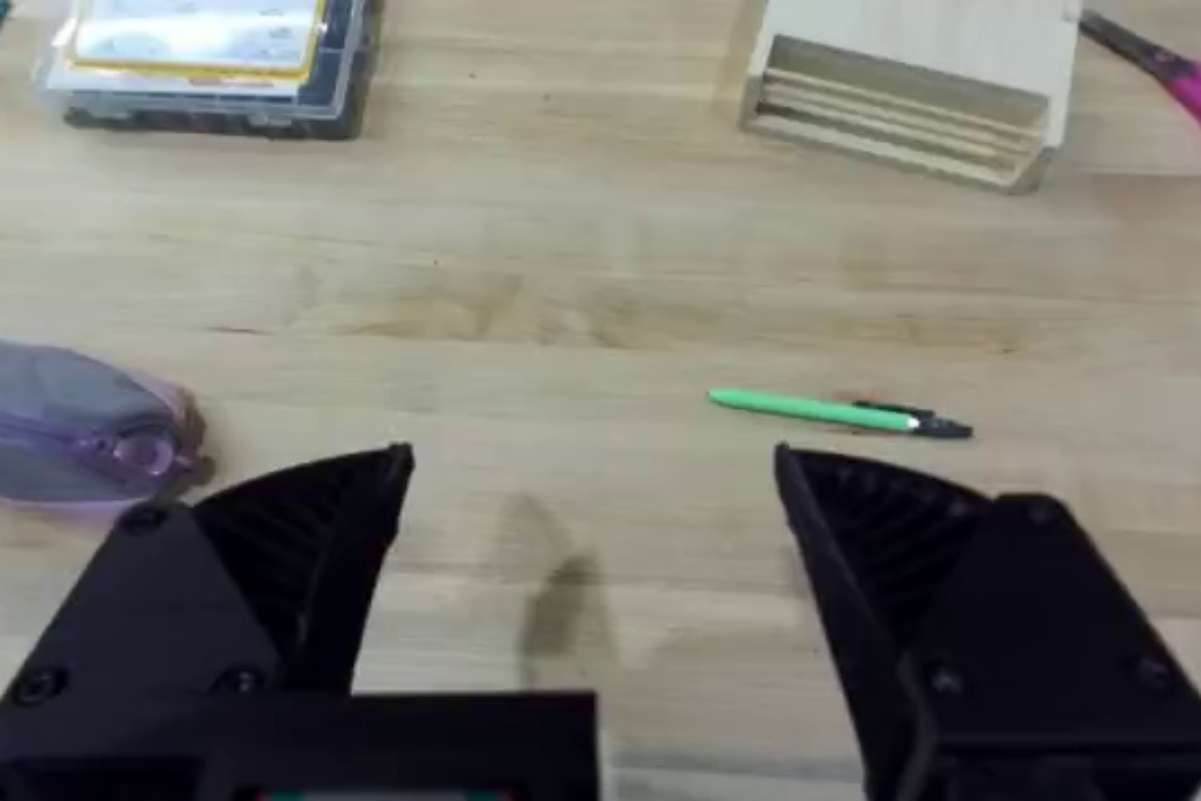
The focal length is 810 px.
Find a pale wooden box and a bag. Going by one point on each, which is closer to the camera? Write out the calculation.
Pale wooden box: at (919, 85), depth ≈ 49.0 cm
Bag: at (10, 419), depth ≈ 38.5 cm
Comparison: 38.5 < 49.0
Answer: bag
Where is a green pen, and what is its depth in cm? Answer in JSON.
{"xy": [870, 414], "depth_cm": 45.4}
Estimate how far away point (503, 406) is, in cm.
46.8
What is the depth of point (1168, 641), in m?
0.42
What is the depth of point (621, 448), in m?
0.46
